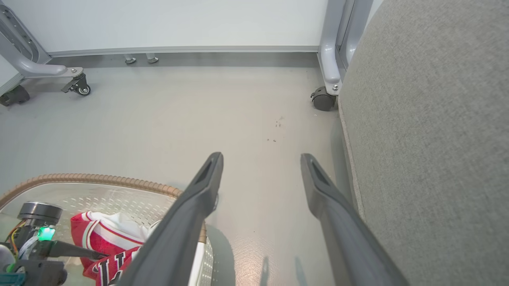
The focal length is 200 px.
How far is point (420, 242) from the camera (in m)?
0.139
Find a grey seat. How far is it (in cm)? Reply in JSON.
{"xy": [424, 92], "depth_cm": 15.3}
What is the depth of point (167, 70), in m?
0.662
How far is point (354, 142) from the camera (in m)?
0.270
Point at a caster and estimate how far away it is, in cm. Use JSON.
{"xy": [324, 100], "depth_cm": 48.4}
